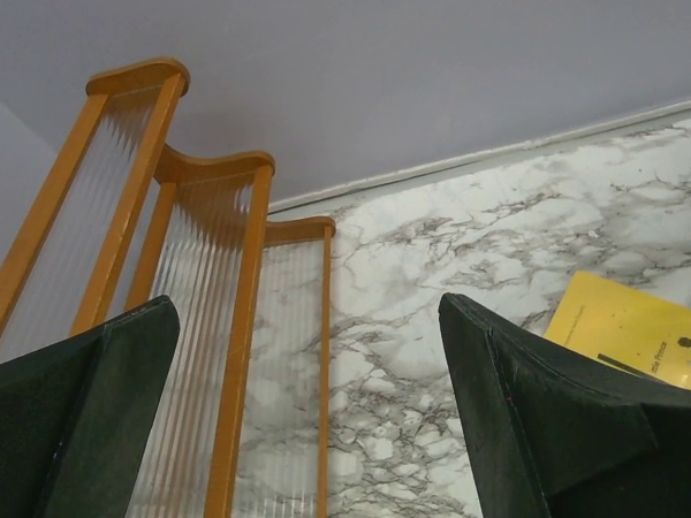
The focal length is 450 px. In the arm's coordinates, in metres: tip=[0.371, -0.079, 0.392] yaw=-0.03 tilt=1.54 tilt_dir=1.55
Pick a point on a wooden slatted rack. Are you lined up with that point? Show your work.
Wooden slatted rack: pixel (240, 311)
Where the gripper would land if lowered vertically: (416, 494)
Error right in the image ~ -0.131 m
Error up in the image ~ 0.135 m
Image right, in the arm's axes = (cos(yaw), sin(yaw)) = (cos(-0.03), sin(-0.03)) = (1.000, -0.030)
Image up, in the arm's axes = (-sin(yaw), cos(yaw)) = (0.030, 1.000)
Move = error right * image right + error up * image up = -0.131 * (1.000, -0.030) + 0.135 * (0.030, 1.000) = (-0.127, 0.139) m
Target = tip + move = (0.371, -0.079) + (-0.127, 0.139) = (0.244, 0.060) m
Distance to move = sqrt((-0.127)**2 + 0.139**2) = 0.188 m
Lined up (within 0.02 m)? 0.188 >= 0.02, so no
